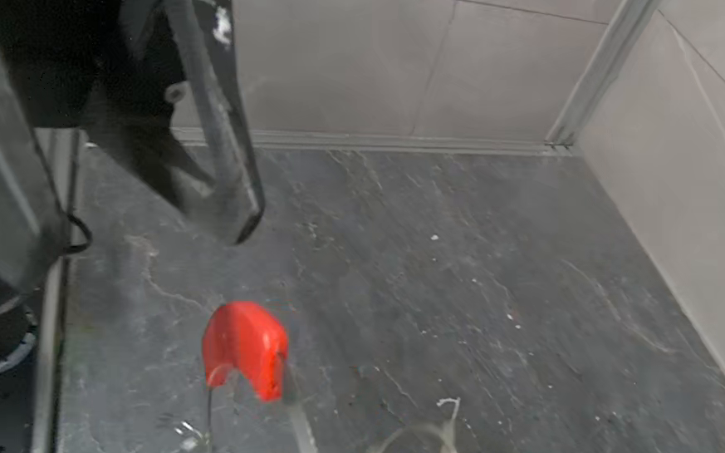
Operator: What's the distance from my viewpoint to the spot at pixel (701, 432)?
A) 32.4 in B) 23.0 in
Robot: B
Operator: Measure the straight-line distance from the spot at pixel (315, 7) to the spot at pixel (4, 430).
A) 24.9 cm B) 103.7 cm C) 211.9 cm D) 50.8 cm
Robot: D
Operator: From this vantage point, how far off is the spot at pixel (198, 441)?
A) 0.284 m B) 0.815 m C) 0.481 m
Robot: C
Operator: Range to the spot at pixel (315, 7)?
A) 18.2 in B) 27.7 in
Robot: B
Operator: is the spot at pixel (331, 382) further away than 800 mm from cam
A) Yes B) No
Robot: B
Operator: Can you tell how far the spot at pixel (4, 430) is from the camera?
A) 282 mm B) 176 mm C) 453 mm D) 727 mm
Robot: C
